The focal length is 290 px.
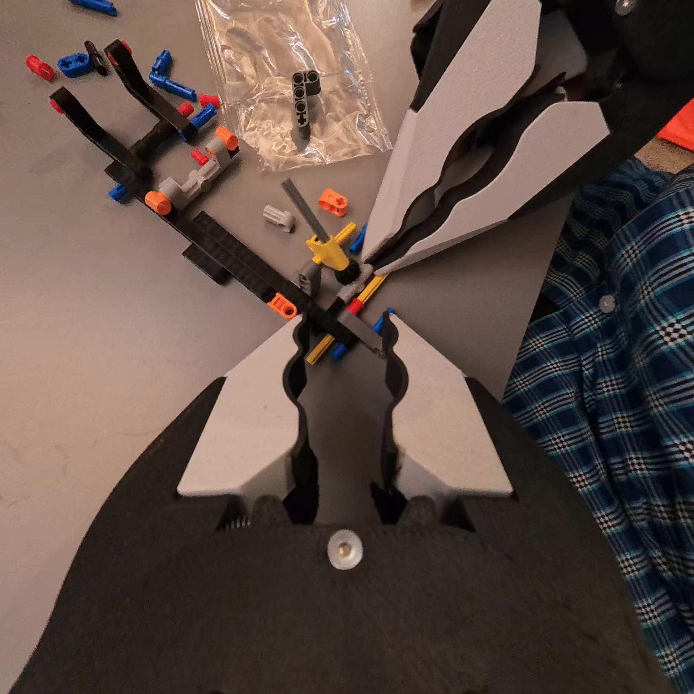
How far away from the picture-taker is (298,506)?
0.140 m

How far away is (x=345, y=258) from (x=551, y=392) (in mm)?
146

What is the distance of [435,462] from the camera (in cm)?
6.7

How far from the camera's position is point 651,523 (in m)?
0.140

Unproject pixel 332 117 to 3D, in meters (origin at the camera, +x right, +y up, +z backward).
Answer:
(-0.008, 0.136, -0.172)

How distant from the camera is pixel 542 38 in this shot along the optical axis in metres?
0.102

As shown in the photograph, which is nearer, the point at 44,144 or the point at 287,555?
the point at 287,555

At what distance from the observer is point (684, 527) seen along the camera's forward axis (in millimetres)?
126

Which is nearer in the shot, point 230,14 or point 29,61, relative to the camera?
point 29,61

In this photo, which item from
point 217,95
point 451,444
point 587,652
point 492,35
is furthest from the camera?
point 217,95

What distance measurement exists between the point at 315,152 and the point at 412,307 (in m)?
0.105

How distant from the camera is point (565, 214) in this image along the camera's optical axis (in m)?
0.185

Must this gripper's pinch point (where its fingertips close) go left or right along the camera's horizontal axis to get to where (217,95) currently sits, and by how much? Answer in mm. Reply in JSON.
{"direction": "left", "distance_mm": 73}

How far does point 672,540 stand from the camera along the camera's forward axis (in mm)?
133

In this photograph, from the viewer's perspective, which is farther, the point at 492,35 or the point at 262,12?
the point at 262,12

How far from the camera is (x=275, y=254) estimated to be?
6.20 inches

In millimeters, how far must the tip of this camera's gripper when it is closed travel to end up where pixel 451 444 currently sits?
93

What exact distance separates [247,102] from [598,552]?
9.16 inches

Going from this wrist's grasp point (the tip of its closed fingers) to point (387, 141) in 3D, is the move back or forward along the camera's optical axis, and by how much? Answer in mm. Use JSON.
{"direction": "forward", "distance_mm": 23}

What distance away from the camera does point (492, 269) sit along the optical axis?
0.569ft

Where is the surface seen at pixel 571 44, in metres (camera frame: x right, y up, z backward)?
(0.080, 0.107, -0.103)

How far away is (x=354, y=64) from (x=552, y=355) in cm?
21.9

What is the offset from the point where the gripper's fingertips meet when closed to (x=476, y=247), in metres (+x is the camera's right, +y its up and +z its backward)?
(0.077, 0.044, -0.022)

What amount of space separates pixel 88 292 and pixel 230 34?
16.8 cm

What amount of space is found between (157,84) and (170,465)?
0.667ft

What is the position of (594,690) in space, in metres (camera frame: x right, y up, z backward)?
(0.031, -0.043, -0.036)

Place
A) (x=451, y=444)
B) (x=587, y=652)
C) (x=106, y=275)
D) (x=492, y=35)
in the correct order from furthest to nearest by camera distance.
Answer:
1. (x=106, y=275)
2. (x=492, y=35)
3. (x=451, y=444)
4. (x=587, y=652)
